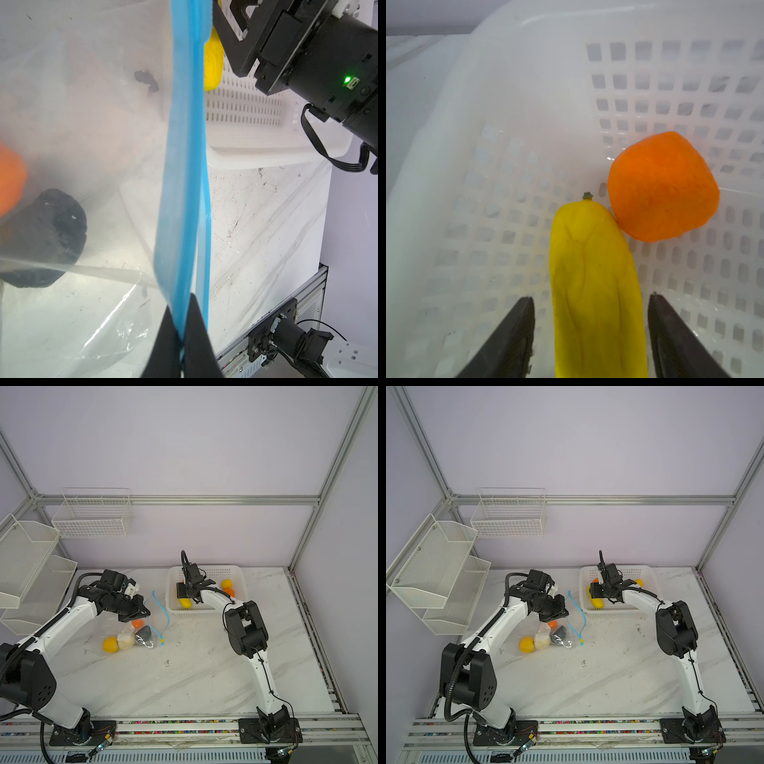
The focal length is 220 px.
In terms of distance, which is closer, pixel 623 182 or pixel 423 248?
pixel 423 248

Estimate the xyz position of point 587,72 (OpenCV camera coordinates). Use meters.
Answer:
(0.006, -0.052, 0.103)

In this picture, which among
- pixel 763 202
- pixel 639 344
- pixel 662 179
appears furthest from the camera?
pixel 763 202

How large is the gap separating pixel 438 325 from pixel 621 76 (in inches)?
4.94

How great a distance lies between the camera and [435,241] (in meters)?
0.085

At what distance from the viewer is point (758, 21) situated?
0.066 m

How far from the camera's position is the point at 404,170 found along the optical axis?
0.280ft

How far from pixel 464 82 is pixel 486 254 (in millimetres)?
71

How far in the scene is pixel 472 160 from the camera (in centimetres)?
9.2

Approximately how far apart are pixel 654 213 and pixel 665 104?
0.168 feet

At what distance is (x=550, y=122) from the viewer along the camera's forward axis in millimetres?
121

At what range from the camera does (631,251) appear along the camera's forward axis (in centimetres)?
14.9

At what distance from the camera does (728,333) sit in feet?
0.404

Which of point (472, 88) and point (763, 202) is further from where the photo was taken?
point (763, 202)

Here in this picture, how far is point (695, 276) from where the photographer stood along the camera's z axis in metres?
0.134

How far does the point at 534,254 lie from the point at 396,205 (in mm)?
72

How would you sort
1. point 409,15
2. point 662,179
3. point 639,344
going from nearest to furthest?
point 639,344 → point 662,179 → point 409,15

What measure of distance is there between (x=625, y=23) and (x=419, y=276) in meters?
0.117

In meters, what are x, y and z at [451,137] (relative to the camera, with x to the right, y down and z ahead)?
(-0.047, -0.019, 0.086)

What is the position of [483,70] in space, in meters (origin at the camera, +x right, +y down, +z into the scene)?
(-0.037, -0.045, 0.089)

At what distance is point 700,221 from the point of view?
105mm

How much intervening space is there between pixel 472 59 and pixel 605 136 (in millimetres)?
79
